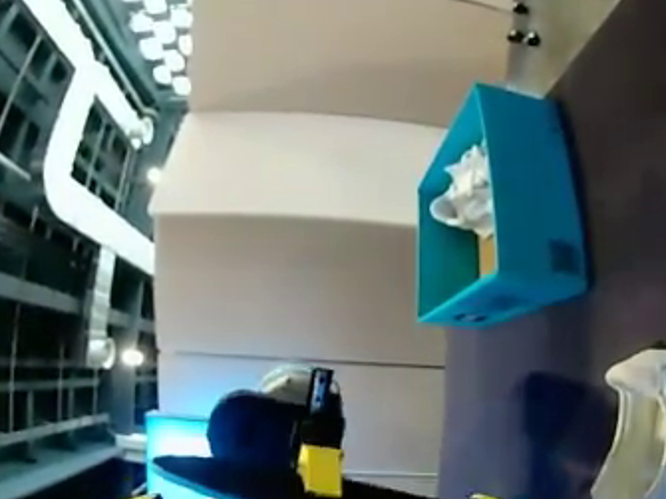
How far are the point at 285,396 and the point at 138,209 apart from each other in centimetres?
641.8

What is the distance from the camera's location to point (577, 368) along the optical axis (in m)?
0.468

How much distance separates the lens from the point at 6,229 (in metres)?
3.924

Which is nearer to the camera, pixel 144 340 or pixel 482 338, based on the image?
pixel 482 338

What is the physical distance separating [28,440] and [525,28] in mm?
7103

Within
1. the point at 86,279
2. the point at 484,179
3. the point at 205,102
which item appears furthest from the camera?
the point at 86,279

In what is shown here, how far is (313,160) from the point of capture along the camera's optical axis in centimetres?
204.6

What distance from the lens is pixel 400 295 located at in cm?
195.9

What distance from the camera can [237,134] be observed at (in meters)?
2.140

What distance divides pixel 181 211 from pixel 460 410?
1442 millimetres

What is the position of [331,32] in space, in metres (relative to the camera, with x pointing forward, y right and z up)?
(2.108, 0.000, 1.217)

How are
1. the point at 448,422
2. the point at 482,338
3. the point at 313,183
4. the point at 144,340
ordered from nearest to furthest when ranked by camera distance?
the point at 482,338 → the point at 448,422 → the point at 313,183 → the point at 144,340

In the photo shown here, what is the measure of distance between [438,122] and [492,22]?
73.5cm

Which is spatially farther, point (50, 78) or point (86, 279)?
point (86, 279)

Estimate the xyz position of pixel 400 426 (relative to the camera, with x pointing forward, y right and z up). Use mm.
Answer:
(1982, 355, -890)

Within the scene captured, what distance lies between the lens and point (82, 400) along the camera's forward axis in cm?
564.1

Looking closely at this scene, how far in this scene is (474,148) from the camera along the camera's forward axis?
0.653 meters

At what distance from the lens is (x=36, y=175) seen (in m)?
4.207

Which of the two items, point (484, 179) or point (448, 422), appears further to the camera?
point (448, 422)

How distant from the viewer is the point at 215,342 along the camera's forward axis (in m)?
1.989

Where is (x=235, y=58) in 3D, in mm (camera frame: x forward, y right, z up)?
(2134, -515, 1092)

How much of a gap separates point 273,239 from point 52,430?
18.078 ft

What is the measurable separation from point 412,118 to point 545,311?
194.0 cm
